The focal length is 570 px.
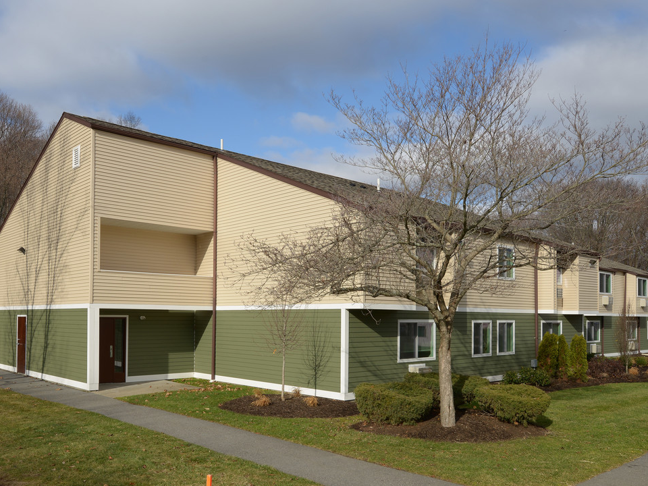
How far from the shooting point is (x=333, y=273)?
36.1ft

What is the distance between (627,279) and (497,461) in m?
28.4

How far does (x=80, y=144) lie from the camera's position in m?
18.9

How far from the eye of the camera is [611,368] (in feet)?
78.9

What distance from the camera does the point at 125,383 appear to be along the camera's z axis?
62.1 feet

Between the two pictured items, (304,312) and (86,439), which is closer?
(86,439)

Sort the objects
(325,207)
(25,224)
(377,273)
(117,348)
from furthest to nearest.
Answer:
1. (25,224)
2. (117,348)
3. (325,207)
4. (377,273)

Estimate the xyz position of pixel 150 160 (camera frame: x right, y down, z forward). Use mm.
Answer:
(-5831, -2774, 19231)

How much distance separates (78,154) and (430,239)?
12.7 meters

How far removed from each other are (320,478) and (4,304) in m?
21.1

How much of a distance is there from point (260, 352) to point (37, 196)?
11.2 metres

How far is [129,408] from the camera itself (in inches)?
563

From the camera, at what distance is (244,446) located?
10406 millimetres

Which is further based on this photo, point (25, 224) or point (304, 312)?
point (25, 224)

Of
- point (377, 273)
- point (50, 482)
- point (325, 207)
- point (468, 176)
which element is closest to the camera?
point (50, 482)

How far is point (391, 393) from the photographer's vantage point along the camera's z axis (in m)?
12.5

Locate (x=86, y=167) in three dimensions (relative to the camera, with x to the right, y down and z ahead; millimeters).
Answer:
(-7559, -2398, 18252)

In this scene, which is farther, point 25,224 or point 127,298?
point 25,224

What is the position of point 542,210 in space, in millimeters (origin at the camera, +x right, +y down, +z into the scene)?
(4389, -645, 11573)

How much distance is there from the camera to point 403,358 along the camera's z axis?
1744 centimetres

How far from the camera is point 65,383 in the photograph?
1868cm

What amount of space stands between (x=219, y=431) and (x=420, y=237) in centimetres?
606

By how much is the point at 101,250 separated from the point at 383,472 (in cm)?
1368
